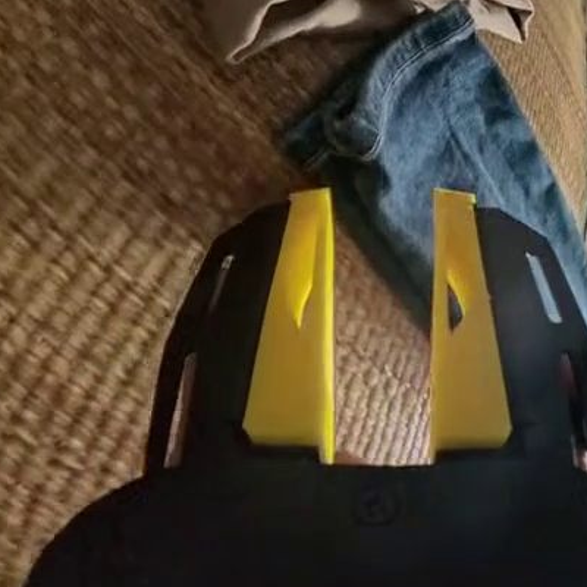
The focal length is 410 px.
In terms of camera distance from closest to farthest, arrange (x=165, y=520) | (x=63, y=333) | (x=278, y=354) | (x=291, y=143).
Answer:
(x=165, y=520) → (x=278, y=354) → (x=63, y=333) → (x=291, y=143)

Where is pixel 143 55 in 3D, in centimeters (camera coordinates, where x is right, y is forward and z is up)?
(-7.3, 16.2, 10.0)

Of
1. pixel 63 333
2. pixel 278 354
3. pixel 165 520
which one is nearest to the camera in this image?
pixel 165 520

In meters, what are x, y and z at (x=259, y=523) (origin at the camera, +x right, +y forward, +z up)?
(-0.006, 0.056, -0.032)

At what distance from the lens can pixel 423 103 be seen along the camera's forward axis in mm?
244

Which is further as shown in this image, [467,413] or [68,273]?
[68,273]

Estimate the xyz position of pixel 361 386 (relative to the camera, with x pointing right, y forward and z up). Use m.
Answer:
(0.037, 0.235, -0.054)

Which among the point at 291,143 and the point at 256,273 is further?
the point at 291,143

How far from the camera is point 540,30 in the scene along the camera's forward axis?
0.444 m

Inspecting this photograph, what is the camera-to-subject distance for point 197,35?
175 mm

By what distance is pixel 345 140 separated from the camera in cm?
19.0

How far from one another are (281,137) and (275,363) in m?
0.154

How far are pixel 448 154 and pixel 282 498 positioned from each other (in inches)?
10.77

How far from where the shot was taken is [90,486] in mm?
153

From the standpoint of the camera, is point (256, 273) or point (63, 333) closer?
point (256, 273)

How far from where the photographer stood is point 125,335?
164mm

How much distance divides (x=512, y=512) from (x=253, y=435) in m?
0.043

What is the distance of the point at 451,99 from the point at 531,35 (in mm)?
331

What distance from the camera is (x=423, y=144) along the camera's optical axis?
10.01 inches

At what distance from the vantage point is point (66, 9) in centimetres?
14.0

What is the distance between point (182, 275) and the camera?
178 millimetres

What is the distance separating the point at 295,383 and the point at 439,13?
261 millimetres

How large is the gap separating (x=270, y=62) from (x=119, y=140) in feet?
0.307
